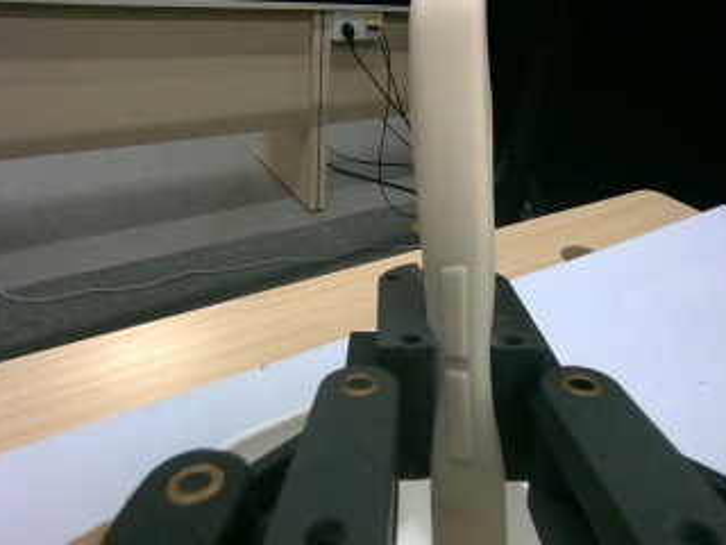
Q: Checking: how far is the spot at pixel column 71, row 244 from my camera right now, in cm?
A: 155.0 cm
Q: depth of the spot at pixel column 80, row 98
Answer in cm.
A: 126.0 cm
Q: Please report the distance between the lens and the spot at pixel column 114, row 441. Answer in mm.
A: 272 mm
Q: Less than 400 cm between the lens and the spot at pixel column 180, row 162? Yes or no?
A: Yes
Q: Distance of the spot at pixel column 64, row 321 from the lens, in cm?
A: 128.4 cm
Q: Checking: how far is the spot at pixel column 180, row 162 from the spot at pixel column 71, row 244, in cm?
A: 63.0 cm
